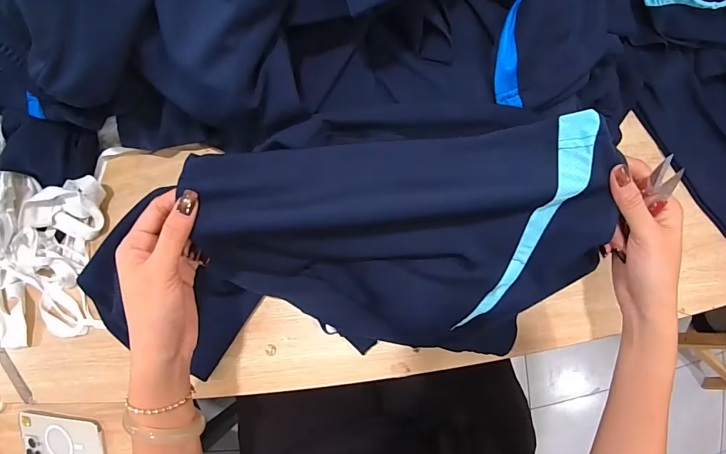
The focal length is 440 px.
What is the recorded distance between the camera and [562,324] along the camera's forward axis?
0.418m

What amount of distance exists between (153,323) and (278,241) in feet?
0.355

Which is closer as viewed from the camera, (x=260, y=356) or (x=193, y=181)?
(x=193, y=181)

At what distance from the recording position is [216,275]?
40.5 cm

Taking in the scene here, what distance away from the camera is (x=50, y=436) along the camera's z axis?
0.433m

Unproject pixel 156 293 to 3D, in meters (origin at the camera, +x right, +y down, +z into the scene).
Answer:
(-0.140, 0.042, 0.271)

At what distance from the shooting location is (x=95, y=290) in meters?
0.419

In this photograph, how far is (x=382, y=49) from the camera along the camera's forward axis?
33.8 cm

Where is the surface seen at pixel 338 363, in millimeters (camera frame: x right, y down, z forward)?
(-24, 134, 417)

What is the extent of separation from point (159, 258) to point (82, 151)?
0.253 meters

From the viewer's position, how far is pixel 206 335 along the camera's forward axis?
41.3 cm

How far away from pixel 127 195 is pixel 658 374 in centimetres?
57.0

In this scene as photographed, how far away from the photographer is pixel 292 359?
16.49 inches

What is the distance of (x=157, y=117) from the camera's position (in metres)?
0.404

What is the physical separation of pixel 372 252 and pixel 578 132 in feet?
0.584

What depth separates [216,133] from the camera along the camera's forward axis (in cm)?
41.5

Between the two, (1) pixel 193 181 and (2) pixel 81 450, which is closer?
(1) pixel 193 181

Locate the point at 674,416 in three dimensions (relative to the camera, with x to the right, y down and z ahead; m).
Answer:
(1.051, 0.607, 1.090)

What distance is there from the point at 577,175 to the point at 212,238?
26.8cm

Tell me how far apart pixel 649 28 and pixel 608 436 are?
458 mm
